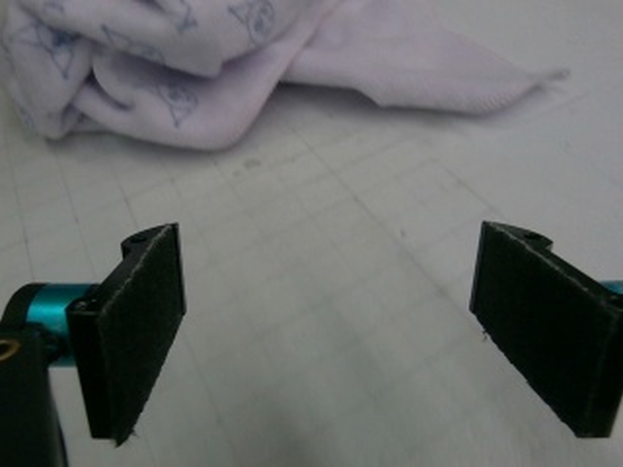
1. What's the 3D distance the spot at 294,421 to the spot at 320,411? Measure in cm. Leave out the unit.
0.9
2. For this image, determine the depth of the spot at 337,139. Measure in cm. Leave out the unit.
21.9
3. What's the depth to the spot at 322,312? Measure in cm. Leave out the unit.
15.8
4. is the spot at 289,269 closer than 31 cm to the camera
Yep.
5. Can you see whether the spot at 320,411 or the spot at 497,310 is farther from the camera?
spot at 320,411
